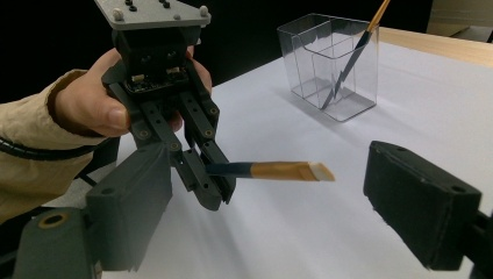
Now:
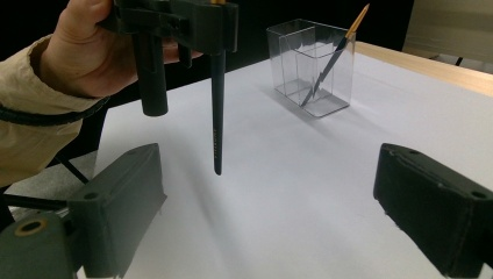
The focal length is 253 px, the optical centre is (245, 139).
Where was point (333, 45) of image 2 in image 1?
[352, 41]
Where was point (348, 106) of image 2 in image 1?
[374, 106]
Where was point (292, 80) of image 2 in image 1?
[309, 79]
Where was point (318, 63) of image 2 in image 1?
[336, 63]
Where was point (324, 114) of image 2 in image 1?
[349, 117]
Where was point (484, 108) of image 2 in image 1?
out of view
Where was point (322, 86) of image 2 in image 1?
[344, 85]
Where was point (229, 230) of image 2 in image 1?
[252, 261]
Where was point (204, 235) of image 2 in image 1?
[225, 267]
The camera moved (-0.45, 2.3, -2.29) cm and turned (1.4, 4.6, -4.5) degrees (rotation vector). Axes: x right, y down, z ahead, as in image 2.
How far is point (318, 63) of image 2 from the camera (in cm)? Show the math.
In image 1: (336, 63)
Lens distortion: small
With the camera's turn undone = (336, 63) rotated by (-1.4, -4.6, 4.5) degrees = (318, 78)
Shift in y = 78 - 63 = 15 px
Pixels from centre = 78 - 139 = -61 px
Depth = (focal length * move down - pixels from centre * move ahead) / shift = (253 * 2.3 - (-61) * (-2.29)) / 15 = (581.9 - 139.69) / 15 = 442.21 / 15 = 29.5 cm
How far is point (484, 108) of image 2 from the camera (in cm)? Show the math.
In image 1: out of view, so can't triangulate
Estimated depth: about 29.4 cm
